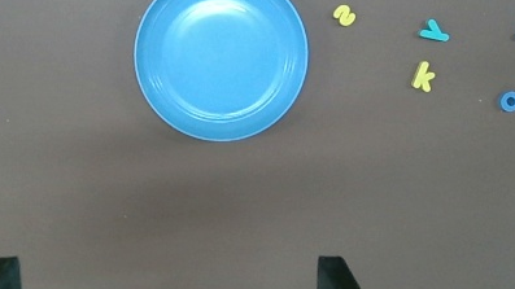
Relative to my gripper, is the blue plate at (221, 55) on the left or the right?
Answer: Right
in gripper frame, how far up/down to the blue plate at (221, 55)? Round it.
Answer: Up: 2 inches
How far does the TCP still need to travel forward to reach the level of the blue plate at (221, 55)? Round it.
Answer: 17 inches
